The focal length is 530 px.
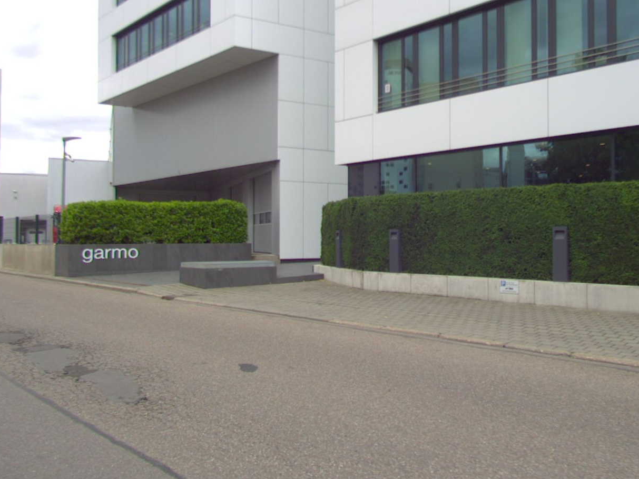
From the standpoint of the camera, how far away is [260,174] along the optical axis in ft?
78.5

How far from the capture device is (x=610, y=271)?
8.64 m

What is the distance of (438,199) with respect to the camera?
11.4 meters

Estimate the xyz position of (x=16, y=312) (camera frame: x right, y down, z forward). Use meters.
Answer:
(-5.85, 1.37, 11.08)

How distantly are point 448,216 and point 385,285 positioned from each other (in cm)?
228

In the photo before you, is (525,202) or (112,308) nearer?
(525,202)

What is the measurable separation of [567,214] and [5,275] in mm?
21255

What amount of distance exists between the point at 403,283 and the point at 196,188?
27.0 meters

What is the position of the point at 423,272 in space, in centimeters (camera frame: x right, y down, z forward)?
(236, 74, 1171)

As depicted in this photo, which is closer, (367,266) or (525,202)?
(525,202)

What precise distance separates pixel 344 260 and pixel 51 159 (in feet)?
175

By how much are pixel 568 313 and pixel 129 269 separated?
1531 cm

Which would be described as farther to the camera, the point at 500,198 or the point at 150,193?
the point at 150,193

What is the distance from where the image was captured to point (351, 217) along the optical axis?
44.5 ft

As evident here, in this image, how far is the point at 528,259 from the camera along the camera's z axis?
32.0ft

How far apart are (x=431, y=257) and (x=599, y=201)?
3774mm

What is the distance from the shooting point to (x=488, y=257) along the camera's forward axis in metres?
10.4

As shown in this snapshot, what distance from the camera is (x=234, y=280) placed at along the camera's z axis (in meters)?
14.4

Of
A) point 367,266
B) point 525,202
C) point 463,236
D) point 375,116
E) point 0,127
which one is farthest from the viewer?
point 0,127

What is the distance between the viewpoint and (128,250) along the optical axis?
19410 millimetres

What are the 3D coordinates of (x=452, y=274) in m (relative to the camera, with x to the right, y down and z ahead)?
(2.87, 0.74, 11.11)

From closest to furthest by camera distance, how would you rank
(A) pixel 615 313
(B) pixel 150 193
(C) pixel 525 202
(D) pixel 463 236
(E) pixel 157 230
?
(A) pixel 615 313 < (C) pixel 525 202 < (D) pixel 463 236 < (E) pixel 157 230 < (B) pixel 150 193

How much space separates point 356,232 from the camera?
1337cm
